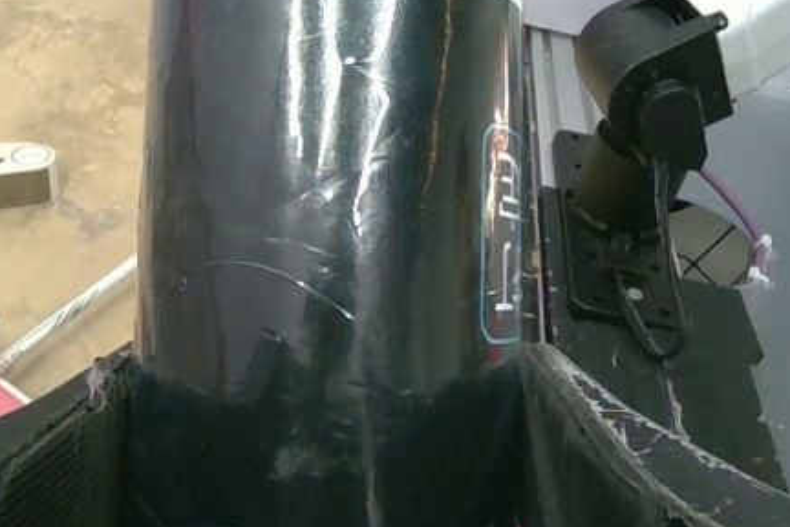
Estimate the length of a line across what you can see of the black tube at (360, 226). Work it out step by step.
Actual size ≈ 5.7 cm
Edges: (140, 217), (519, 234)
Size in the image = √((519 - 140)² + (234 - 217)²) = 379 px
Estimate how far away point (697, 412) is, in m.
0.40
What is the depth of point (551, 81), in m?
0.69
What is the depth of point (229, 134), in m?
0.11
